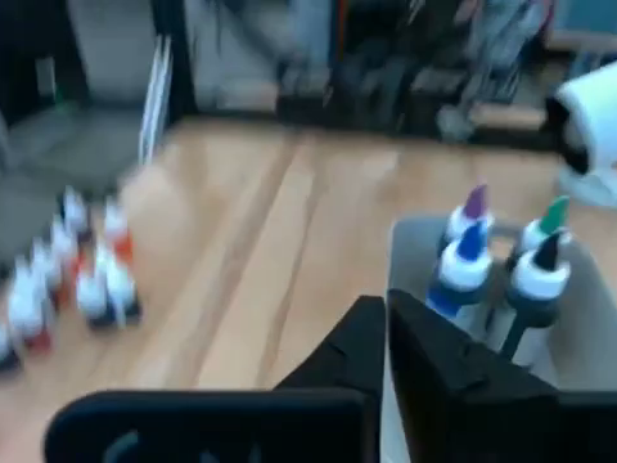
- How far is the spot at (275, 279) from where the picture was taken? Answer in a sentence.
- It's 0.371 m away.
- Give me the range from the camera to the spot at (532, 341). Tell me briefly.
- Close to 0.242 m.
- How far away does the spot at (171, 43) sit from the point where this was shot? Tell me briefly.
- Close to 0.587 m.
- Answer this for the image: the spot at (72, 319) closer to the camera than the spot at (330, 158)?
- Yes
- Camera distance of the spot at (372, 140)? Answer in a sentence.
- The camera is 0.615 m from the spot at (372, 140).
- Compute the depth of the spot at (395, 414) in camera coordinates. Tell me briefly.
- Estimated at 0.264 m.
